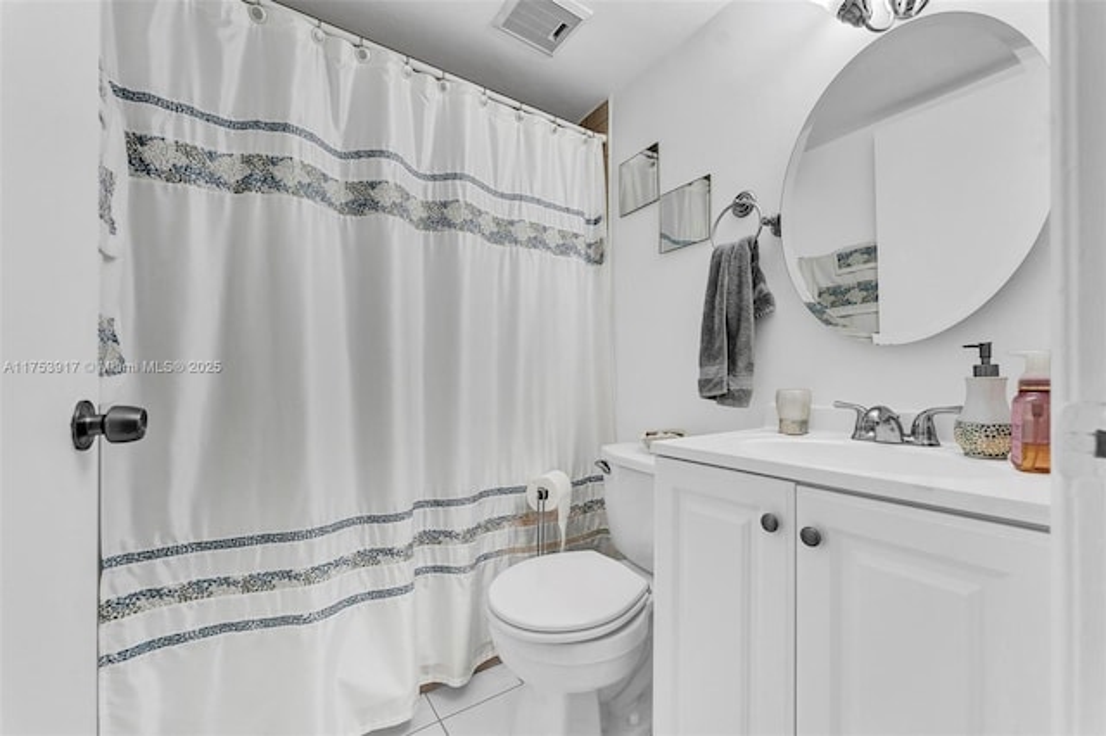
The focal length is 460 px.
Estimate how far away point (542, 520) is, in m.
1.659
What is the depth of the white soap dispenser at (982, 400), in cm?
81.8
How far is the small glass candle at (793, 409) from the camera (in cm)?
114.7
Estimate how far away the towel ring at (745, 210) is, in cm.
136.0
